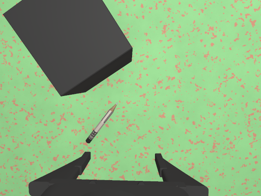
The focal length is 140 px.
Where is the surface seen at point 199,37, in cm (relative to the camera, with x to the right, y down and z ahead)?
(11.1, -9.7, 21.9)

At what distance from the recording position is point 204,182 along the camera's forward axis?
0.243m

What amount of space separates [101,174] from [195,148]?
0.171m

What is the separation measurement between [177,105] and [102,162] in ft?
0.543

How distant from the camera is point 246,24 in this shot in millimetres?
217

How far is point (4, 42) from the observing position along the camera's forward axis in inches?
8.61

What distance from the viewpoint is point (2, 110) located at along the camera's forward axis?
229 mm

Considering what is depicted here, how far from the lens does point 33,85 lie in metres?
0.225

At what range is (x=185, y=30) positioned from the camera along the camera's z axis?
0.218 meters

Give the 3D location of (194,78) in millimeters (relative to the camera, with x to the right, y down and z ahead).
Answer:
(107, -33, 225)

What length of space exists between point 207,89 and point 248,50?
0.091 metres

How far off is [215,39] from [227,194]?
0.898 ft

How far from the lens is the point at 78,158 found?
13.8 cm

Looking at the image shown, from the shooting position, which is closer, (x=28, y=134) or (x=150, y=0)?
(x=150, y=0)

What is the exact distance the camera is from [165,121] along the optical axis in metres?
0.232

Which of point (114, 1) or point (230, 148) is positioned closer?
point (114, 1)
